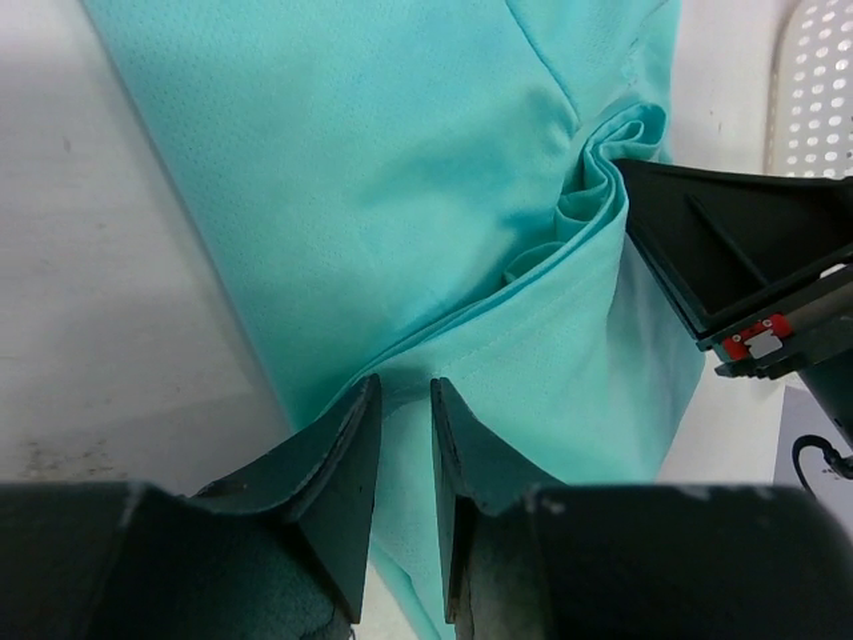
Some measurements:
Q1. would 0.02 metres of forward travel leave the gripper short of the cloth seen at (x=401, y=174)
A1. Yep

